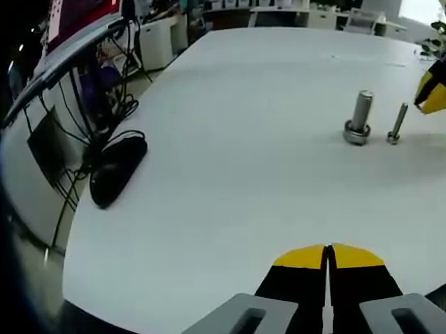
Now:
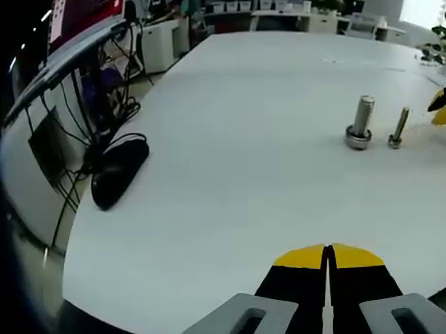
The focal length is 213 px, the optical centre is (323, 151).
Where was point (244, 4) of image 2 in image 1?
[242, 0]
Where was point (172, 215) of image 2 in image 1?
[170, 212]
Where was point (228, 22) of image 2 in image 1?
[227, 18]
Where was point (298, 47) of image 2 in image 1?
[297, 43]
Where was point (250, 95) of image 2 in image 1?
[248, 91]
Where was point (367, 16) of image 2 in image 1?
[366, 12]
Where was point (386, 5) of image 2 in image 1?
[385, 1]
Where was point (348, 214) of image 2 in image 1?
[346, 210]
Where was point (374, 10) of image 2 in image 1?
[373, 6]
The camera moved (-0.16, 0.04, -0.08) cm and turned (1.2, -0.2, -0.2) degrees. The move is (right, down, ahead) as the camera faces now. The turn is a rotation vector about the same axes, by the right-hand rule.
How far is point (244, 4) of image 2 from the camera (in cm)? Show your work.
Same point in image 1: (242, 0)
Lens distortion: too large to triangulate
Estimated depth ≈ 429.8 cm
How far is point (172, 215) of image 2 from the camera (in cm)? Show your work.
Same point in image 1: (170, 212)
Lens distortion: too large to triangulate
Estimated depth ≈ 16.5 cm
